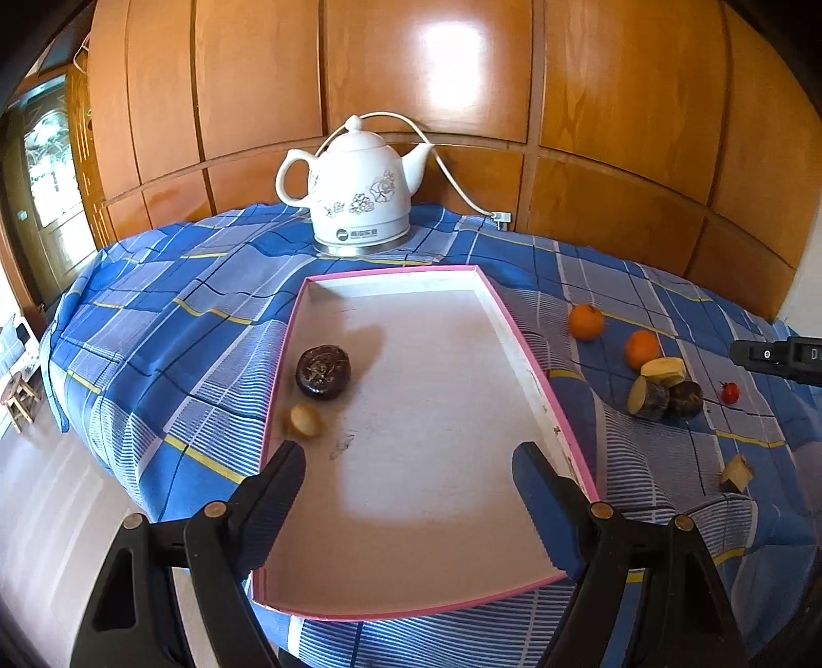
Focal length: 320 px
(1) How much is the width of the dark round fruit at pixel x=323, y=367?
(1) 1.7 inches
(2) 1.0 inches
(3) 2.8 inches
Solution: 1
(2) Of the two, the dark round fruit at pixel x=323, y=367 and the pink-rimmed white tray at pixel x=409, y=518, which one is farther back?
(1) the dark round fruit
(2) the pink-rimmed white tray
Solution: 1
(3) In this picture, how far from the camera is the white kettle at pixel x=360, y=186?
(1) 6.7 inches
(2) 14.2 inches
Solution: 2
